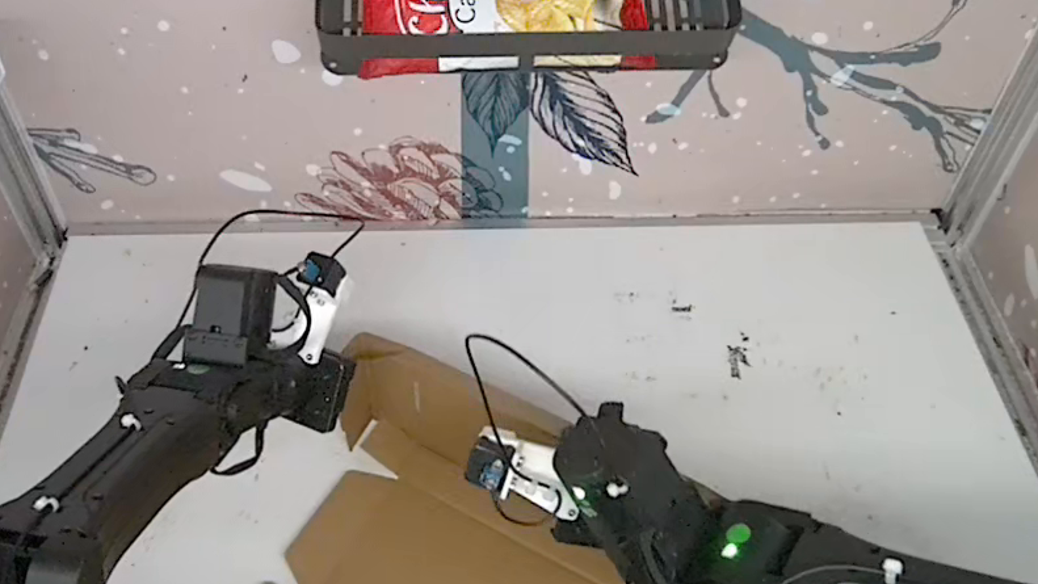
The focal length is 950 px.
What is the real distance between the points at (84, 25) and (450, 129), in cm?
43.2
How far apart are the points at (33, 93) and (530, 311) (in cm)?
64.7
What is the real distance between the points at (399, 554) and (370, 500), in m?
0.066
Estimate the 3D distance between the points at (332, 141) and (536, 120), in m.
0.253
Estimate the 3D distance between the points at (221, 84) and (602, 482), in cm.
74.0
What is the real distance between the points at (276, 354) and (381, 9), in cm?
34.4
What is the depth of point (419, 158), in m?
1.207
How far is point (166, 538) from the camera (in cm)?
95.9
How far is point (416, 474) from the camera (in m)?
1.001
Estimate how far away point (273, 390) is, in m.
0.777
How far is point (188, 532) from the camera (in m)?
0.953
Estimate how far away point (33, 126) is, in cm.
115.8
